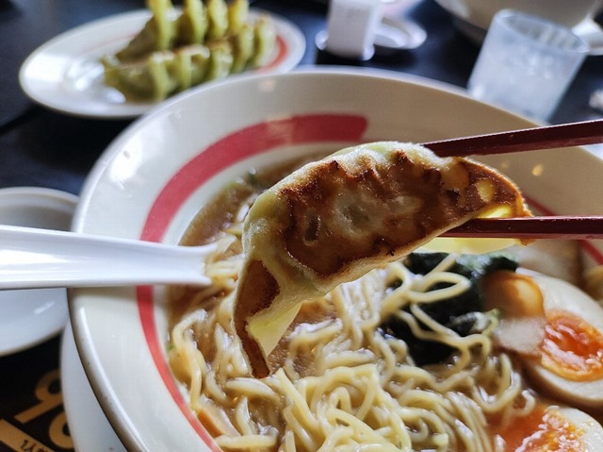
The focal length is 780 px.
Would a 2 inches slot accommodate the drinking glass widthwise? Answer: no
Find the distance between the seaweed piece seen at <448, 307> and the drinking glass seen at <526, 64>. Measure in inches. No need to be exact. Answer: roughly 8 inches
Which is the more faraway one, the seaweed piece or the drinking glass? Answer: the drinking glass
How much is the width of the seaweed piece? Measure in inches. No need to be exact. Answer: roughly 2 inches
